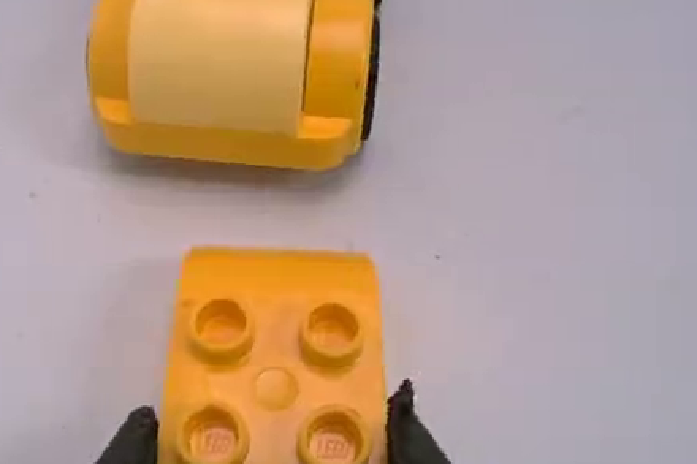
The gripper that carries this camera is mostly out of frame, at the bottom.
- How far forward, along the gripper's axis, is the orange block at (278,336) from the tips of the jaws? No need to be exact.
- around 5 mm
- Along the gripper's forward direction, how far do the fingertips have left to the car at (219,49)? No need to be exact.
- around 42 mm
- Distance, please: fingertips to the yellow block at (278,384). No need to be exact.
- around 13 mm
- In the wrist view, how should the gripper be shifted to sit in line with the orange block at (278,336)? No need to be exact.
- 1 mm to the right; 17 mm up
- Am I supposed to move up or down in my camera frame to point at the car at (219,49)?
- up
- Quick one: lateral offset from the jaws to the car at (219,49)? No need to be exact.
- 9 mm to the left
